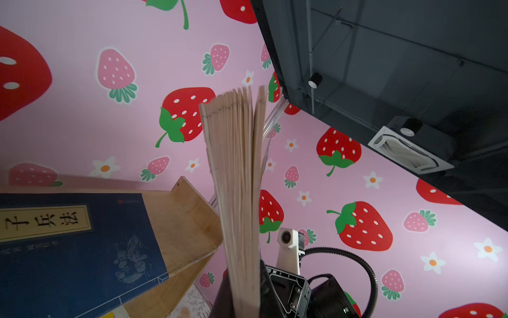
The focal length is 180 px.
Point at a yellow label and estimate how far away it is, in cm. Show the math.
Location: (50, 223)
Edge pixels: (41, 207), (45, 235)
Span in pixels = √((45 − 41)² + (235 − 207)²) = 28 px
Actual span ≈ 2.9 cm
Depth = focal length × actual span ÷ span in pixels = 180 × 2.9 ÷ 28 = 18.6 cm
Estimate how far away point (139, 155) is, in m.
0.482
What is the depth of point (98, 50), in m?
0.310
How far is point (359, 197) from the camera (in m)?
0.693
